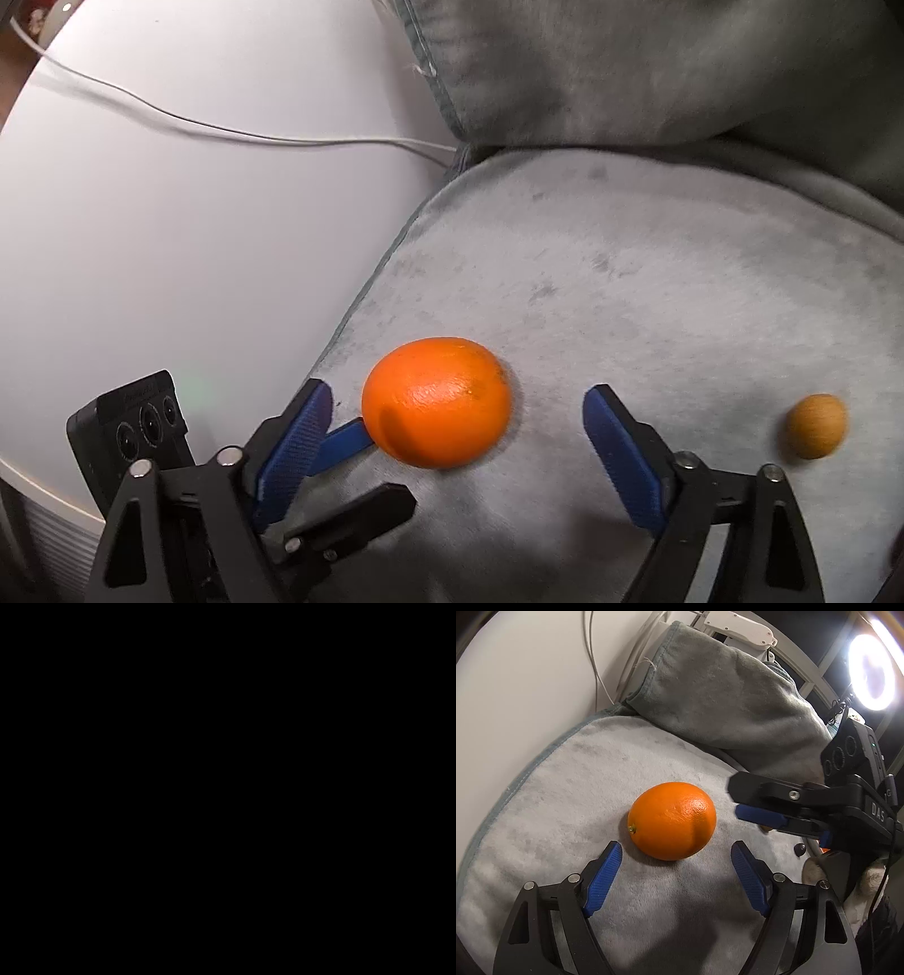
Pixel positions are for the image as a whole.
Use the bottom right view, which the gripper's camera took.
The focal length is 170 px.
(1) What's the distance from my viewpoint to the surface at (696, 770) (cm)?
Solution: 25.2 cm.
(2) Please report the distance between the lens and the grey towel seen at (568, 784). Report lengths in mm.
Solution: 140 mm.
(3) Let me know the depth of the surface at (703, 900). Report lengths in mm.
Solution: 130 mm.
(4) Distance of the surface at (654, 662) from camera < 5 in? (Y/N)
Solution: N.
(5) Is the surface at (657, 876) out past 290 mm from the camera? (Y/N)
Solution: N.
